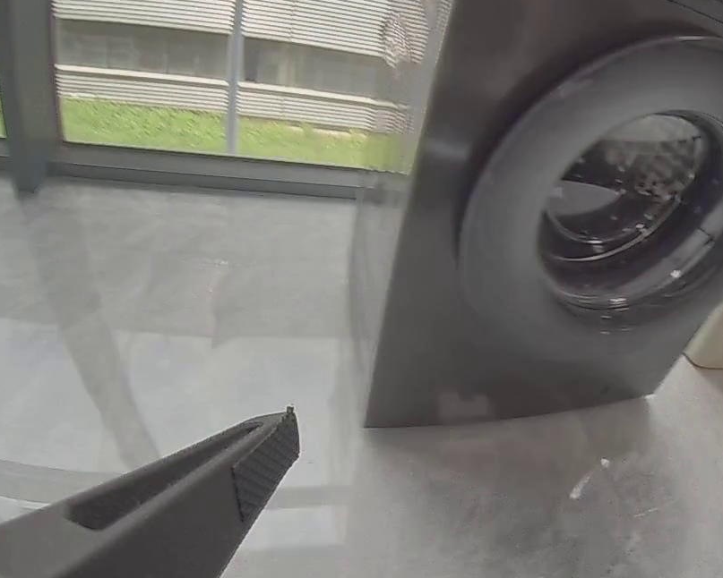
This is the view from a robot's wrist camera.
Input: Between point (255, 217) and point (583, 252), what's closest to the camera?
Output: point (583, 252)
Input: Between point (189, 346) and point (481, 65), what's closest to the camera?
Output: point (481, 65)
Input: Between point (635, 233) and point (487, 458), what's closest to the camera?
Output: point (635, 233)
